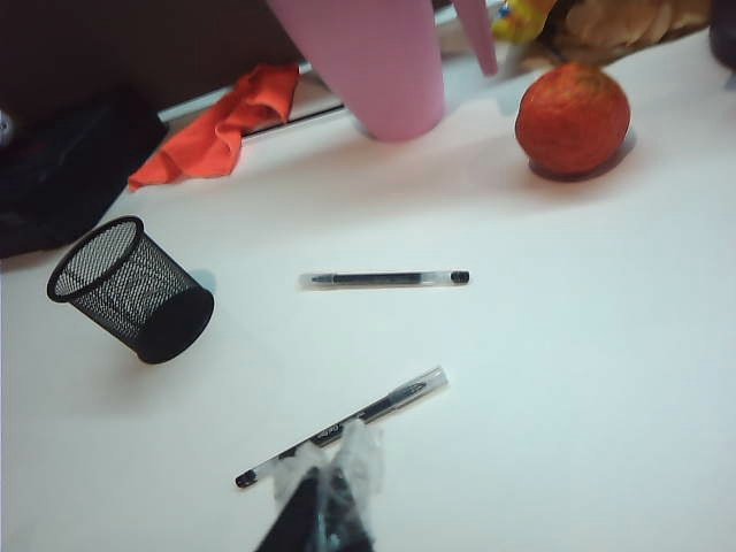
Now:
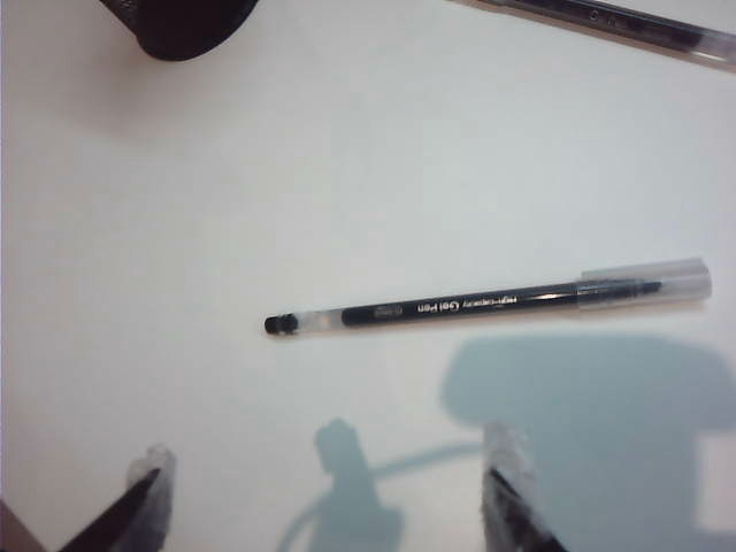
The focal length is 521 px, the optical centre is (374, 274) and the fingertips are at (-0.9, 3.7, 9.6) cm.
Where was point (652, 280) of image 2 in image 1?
[420, 380]
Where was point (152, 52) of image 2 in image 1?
[147, 359]
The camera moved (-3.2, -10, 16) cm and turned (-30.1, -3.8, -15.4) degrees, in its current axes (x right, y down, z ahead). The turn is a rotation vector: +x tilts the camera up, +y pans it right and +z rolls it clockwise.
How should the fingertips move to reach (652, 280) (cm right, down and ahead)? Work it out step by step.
Same point in image 1: (420, 380)
Lens distortion: small
With the camera's turn undone = (420, 380) rotated by (30.1, 3.8, 15.4) degrees = (465, 116)
Parallax in x = 465 - 652 = -187 px
Pixels from centre = 465 - 374 = 91 px
Depth = (focal length * move right - pixels from centre * move ahead) / parallax = (521 * (-3.2) - 91 * 16) / (-187) = (-1667.2 - 1456) / (-187) = -3123.2 / (-187) = 16.7 cm
Right of the camera = (x - centre x) * depth / focal length = (652 - 374) * 16.7 / 521 = 8.9 cm
Down from the camera = (y - centre y) * depth / focal length = (280 - 274) * 16.7 / 521 = 0.2 cm
Offset = (right, down, depth) - fingertips = (8.9, 0.2, 16.7) - (-0.9, 3.7, 9.6) = (9.8, -3.5, 7.1) cm
Between the fingers? no
